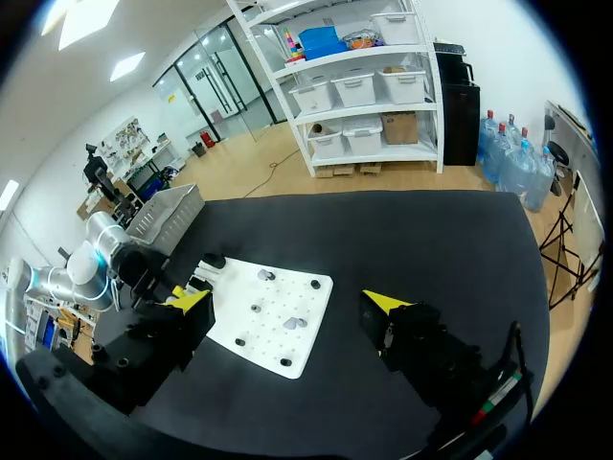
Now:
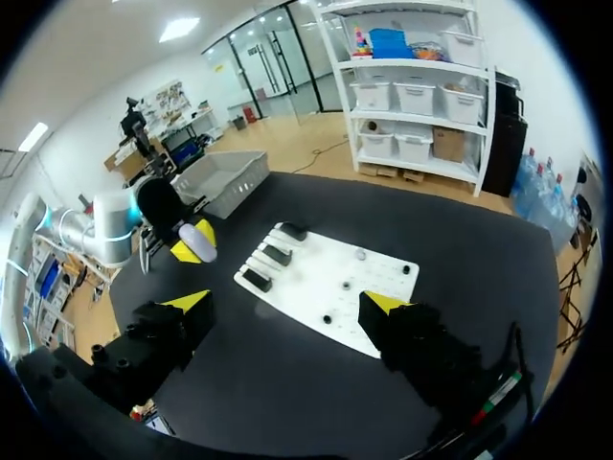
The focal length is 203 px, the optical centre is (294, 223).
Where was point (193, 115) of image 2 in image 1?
[154, 150]
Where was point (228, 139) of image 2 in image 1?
[190, 168]
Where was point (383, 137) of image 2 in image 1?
[332, 137]
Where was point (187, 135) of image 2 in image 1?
[150, 171]
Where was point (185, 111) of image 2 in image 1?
[145, 147]
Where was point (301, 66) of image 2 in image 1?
[248, 82]
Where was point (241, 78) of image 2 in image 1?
[194, 104]
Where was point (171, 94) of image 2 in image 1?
[129, 132]
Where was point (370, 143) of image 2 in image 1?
[320, 145]
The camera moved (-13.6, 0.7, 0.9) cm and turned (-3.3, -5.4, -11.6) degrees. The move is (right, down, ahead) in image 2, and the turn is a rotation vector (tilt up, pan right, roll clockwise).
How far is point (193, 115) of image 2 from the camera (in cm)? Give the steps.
Same point in image 1: (154, 150)
Lens distortion: too large to triangulate
Estimated depth ≈ 360.9 cm
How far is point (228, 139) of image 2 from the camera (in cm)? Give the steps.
Same point in image 1: (190, 168)
Lens distortion: too large to triangulate
Estimated depth ≈ 382.2 cm
